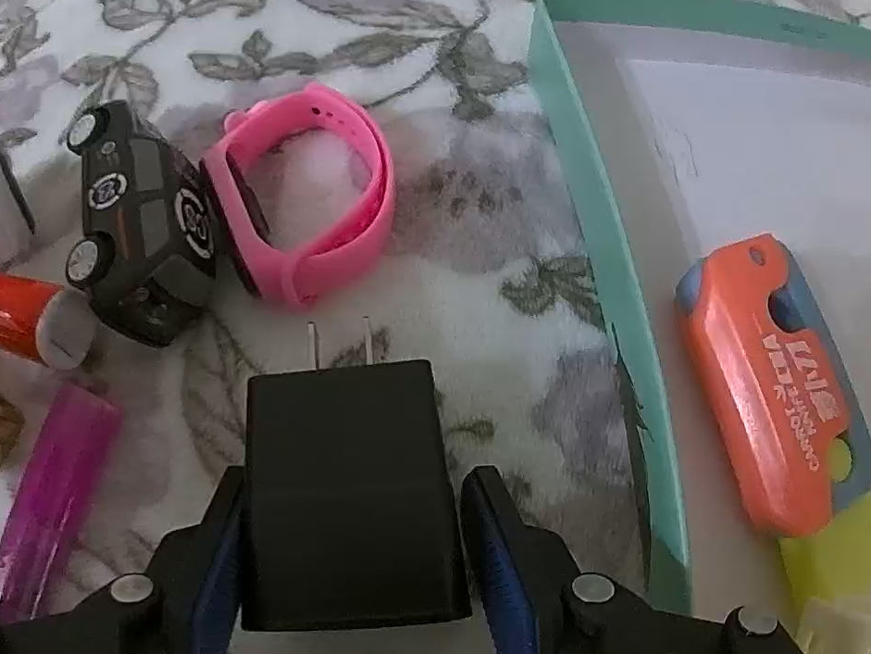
Measured from the camera, the black charger at (348, 509) is 0.10 metres away.
Measured across, the black charger at (348, 509) comes to 0.04 metres.
